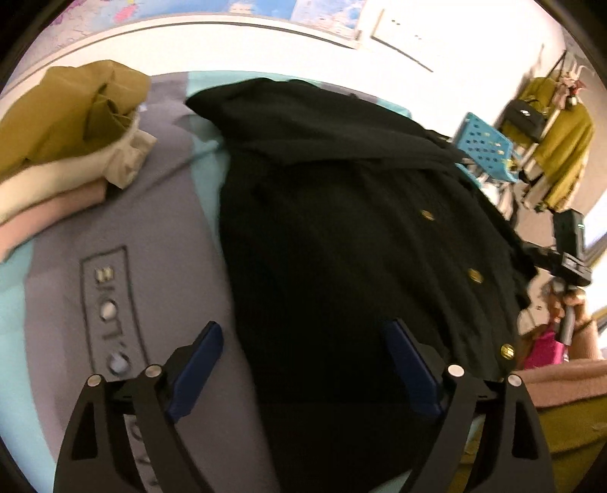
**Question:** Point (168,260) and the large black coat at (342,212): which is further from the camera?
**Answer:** large black coat at (342,212)

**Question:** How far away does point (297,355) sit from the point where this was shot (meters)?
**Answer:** 0.118

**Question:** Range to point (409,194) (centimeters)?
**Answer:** 21.9

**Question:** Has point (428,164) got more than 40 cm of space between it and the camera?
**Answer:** No.

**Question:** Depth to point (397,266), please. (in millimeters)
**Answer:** 159

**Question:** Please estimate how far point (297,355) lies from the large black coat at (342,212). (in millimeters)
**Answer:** 108

